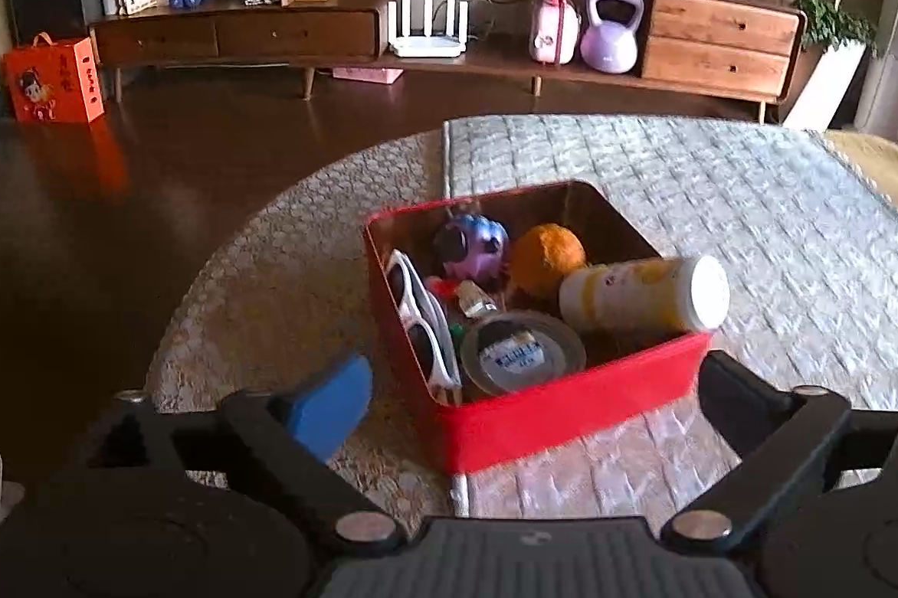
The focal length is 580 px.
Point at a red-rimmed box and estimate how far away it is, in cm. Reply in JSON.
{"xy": [478, 434], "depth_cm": 28.3}
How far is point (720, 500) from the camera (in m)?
0.065
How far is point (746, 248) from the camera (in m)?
0.512
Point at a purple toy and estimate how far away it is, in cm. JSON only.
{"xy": [470, 247], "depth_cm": 39.7}
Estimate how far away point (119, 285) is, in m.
1.067
